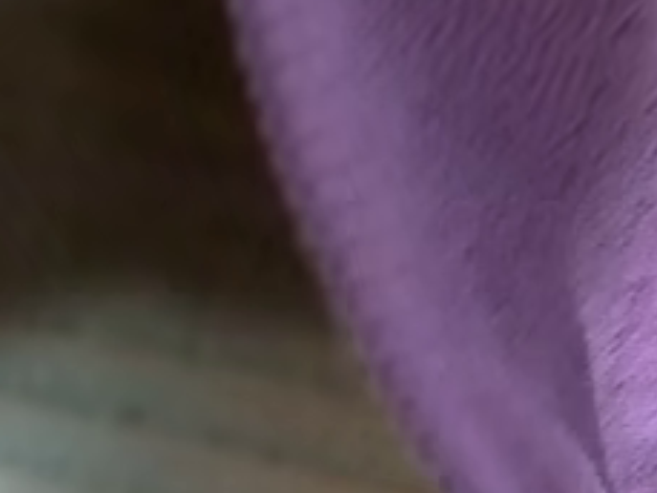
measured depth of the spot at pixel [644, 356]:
123 millimeters
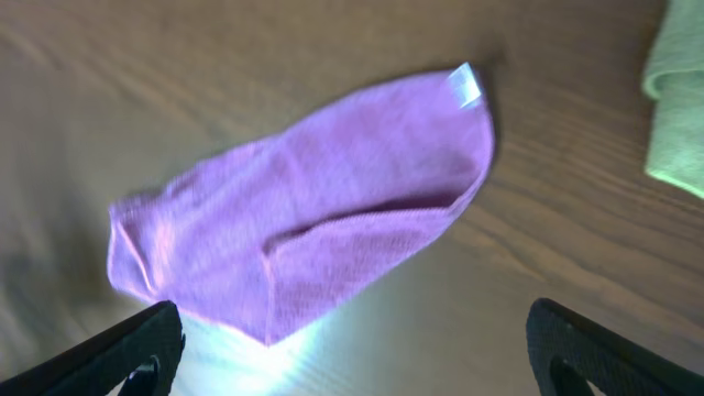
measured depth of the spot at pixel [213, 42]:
287 millimeters
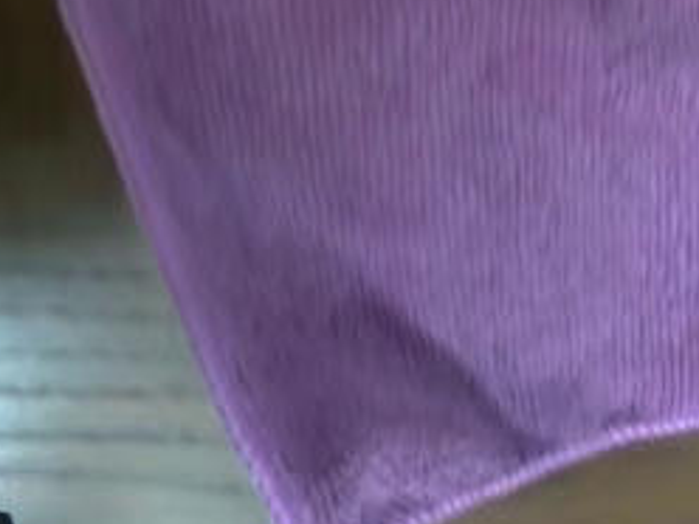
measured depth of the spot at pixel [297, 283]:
161 millimeters
